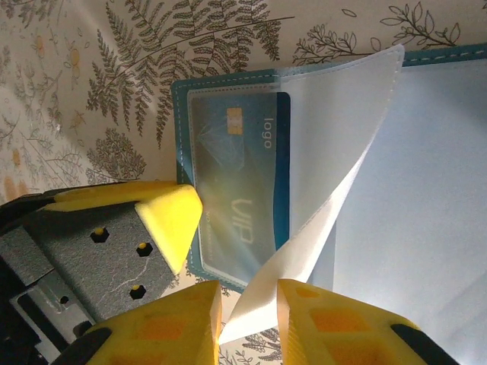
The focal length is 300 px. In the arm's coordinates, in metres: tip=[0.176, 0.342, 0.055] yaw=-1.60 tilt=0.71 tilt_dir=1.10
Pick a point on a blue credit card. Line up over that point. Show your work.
Blue credit card: at (239, 129)
Where the gripper would land: (293, 264)
Offset right in the image ≈ -0.028 m
Offset up in the image ≈ 0.053 m
Image right, in the arm's axes = (cos(yaw), sin(yaw)) = (cos(-1.60), sin(-1.60)) = (-0.029, -1.000)
Image up, in the arm's axes = (-sin(yaw), cos(yaw)) = (1.000, -0.029)
Move = offset right × image right + offset up × image up = -0.028 × (-0.029, -1.000) + 0.053 × (1.000, -0.029) = (0.054, 0.026) m
Target = tip + move = (0.176, 0.342) + (0.054, 0.026) = (0.230, 0.368) m
Length of the move = √(0.054² + 0.026²) = 0.060 m
Already lined up (within 0.02 m)? 0.060 ≥ 0.02, so no
